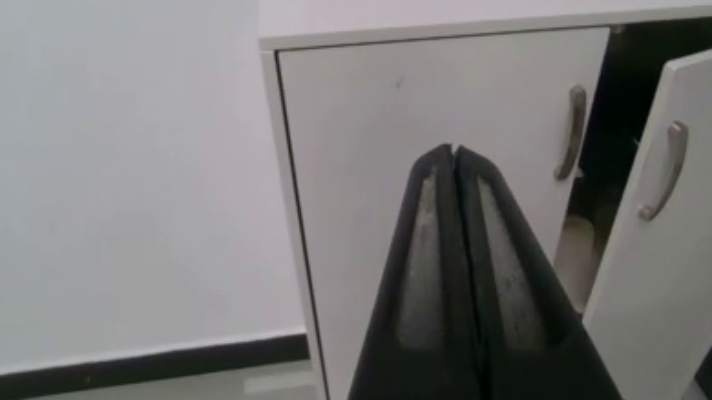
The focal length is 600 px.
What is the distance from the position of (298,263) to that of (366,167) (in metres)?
0.12

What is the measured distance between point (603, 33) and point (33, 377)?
111.4cm

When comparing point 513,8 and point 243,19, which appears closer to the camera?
point 513,8

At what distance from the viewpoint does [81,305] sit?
1.04 metres

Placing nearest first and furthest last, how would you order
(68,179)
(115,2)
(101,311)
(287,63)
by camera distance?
(287,63)
(115,2)
(68,179)
(101,311)

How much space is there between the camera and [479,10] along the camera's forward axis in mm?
453

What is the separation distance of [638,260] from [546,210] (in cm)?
11.2

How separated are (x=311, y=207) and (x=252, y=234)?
18.60 inches

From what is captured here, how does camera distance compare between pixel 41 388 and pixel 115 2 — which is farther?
pixel 41 388

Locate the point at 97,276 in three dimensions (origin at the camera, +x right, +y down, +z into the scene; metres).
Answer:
(-0.414, 0.124, 1.000)

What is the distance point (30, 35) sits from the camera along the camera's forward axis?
73.6 centimetres

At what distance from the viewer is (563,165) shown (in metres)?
0.53

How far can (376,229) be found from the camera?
0.56m

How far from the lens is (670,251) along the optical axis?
610 millimetres

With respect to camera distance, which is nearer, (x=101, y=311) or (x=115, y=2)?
(x=115, y=2)

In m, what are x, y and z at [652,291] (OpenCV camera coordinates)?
(0.335, 0.104, 0.651)

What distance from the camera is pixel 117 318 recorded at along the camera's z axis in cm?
107.1

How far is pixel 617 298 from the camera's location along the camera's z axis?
0.63 metres

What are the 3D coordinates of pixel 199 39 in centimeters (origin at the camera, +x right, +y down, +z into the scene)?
(-19.2, -19.9, 75.5)

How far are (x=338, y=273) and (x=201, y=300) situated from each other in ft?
1.80

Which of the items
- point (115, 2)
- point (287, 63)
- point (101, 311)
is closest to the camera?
point (287, 63)

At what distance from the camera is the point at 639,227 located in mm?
550

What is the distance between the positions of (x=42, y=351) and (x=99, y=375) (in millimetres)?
105
